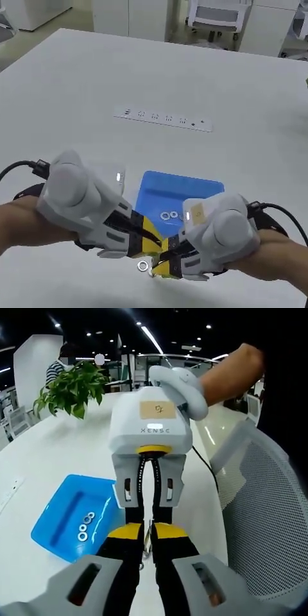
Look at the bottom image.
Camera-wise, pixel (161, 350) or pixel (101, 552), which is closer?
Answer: pixel (101, 552)
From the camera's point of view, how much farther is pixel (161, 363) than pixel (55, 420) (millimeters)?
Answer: about 3954 millimeters
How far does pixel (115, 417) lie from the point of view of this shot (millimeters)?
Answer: about 95 millimeters
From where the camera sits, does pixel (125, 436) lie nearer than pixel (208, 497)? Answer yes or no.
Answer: yes
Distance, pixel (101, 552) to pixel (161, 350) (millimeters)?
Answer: about 6322 millimeters
